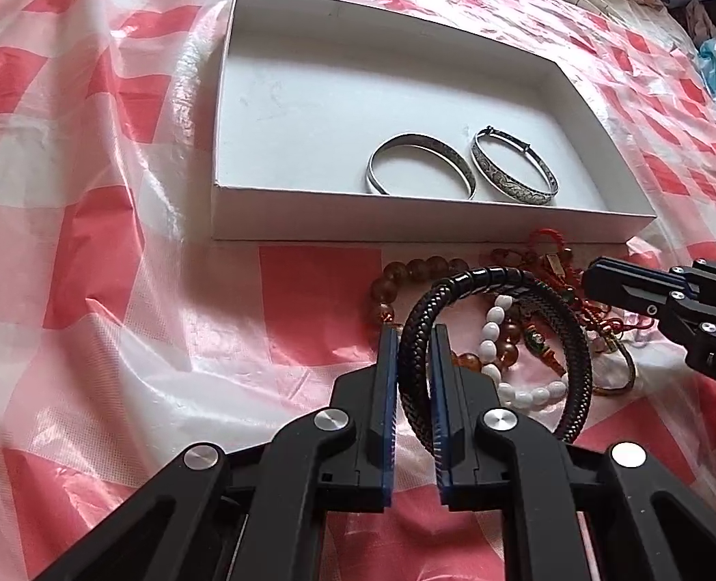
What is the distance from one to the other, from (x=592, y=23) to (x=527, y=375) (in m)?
0.740

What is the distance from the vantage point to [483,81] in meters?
0.313

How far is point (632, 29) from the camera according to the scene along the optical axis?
659mm

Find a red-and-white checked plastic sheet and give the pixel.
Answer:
[34, 211]

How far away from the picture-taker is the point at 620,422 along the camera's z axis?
6.50 inches

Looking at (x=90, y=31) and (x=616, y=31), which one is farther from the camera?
(x=616, y=31)

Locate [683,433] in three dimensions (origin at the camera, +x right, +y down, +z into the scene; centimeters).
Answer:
(16.5, 8.3, 16.3)

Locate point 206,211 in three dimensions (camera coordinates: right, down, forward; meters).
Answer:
(-0.068, -0.034, 0.178)

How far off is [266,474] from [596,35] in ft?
2.589

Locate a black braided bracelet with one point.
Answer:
(574,354)

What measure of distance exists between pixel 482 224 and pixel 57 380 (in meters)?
0.199

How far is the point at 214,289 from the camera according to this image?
0.160 m

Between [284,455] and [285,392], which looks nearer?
[284,455]

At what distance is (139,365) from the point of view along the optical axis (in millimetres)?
118

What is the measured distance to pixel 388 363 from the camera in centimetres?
10.5

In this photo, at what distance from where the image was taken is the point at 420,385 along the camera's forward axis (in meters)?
0.112

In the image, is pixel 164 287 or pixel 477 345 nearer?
pixel 164 287

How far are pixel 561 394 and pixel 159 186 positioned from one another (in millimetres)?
205

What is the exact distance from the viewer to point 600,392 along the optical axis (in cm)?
17.5
